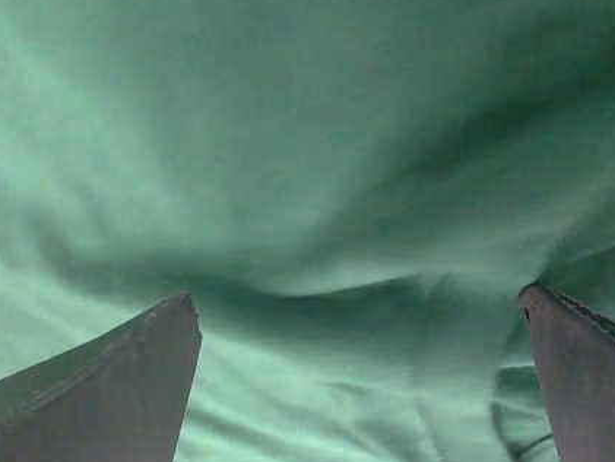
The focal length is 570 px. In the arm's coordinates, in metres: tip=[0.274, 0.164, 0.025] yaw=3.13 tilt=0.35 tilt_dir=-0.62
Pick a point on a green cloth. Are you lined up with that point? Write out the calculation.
Green cloth: pixel (352, 107)
Where the gripper would land: (372, 278)
Error right in the picture ≈ -0.005 m
Error up in the picture ≈ 0.049 m
Picture right, in the arm's axes = (cos(yaw), sin(yaw)) = (cos(3.13), sin(3.13)) = (-1.000, 0.012)
Picture up, in the arm's axes = (-sin(yaw), cos(yaw)) = (-0.012, -1.000)
Move = error right × picture right + error up × picture up = -0.005 × (-1.000, 0.012) + 0.049 × (-0.012, -1.000) = (0.004, -0.049) m
Target = tip + move = (0.274, 0.164) + (0.004, -0.049) = (0.278, 0.115) m
Length of the move = √(0.004² + (-0.049)²) = 0.049 m
Lined up (within 0.02 m)? 0.049 ≥ 0.02, so no
